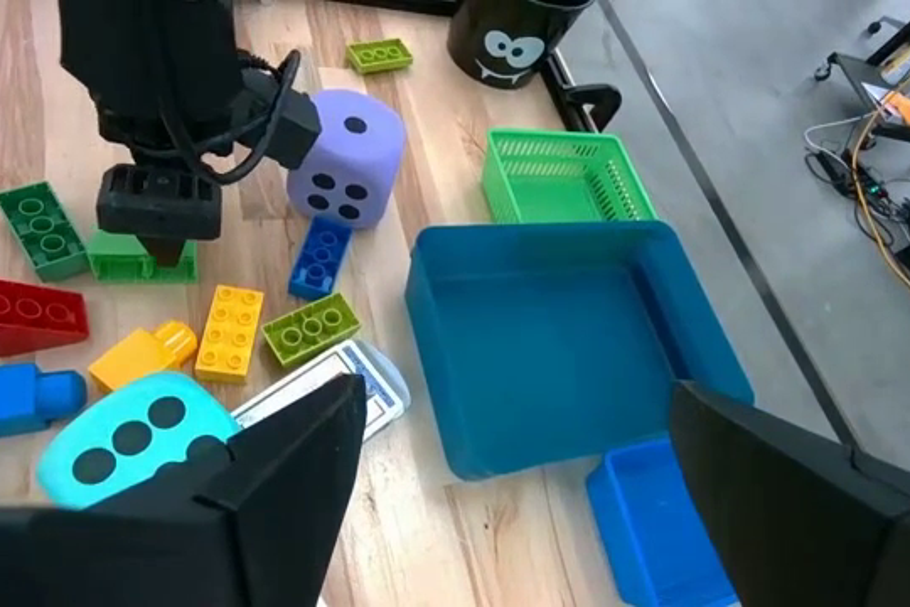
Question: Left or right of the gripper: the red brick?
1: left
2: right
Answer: 1: left

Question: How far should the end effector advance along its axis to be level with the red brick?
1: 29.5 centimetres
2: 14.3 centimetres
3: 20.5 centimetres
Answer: 3: 20.5 centimetres

